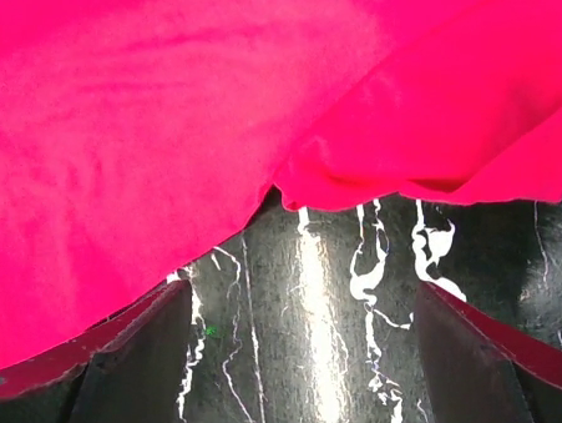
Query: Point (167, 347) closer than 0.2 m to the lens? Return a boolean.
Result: True
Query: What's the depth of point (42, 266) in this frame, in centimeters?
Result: Around 37.6 cm
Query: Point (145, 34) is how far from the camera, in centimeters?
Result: Around 32.6 cm
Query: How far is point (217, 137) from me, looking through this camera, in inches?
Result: Around 12.1 in
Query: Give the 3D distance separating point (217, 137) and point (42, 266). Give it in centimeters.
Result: Around 17.9 cm
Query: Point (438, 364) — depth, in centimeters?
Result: Around 11.9 cm
